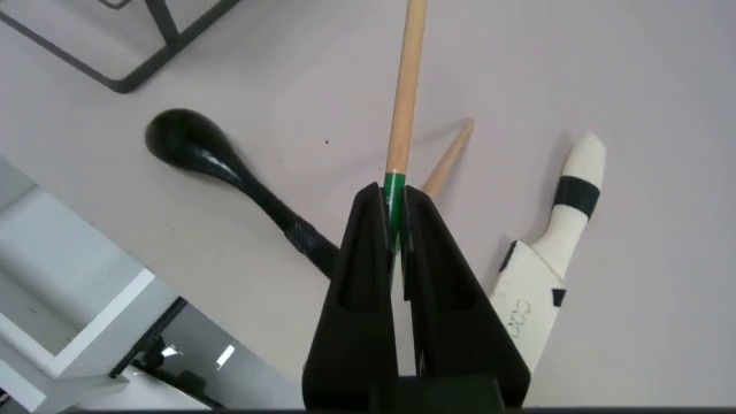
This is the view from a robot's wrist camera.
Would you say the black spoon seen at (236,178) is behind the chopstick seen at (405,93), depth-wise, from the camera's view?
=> Yep.
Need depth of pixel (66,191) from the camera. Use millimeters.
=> 230
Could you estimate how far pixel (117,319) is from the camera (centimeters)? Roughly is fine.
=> 47
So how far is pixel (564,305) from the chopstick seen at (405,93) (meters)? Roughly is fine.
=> 0.22
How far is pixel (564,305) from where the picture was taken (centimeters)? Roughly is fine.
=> 27
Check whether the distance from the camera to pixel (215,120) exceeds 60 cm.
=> Nope.
